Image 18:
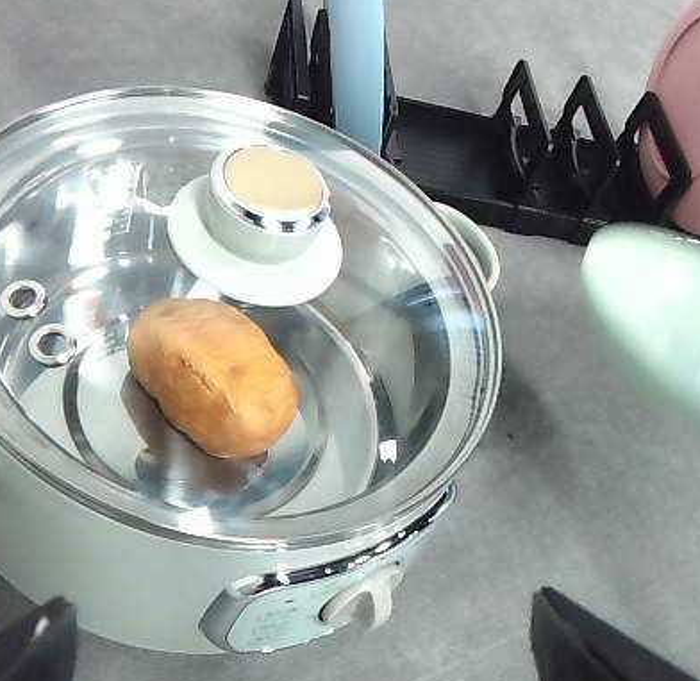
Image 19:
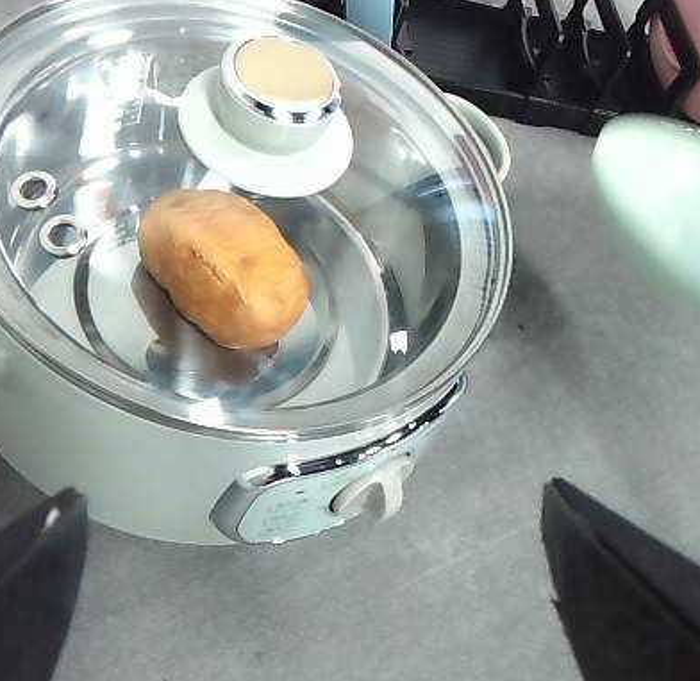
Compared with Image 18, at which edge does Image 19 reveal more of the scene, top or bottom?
bottom

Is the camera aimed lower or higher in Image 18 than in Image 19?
higher

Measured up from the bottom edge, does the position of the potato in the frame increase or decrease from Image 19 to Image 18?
decrease

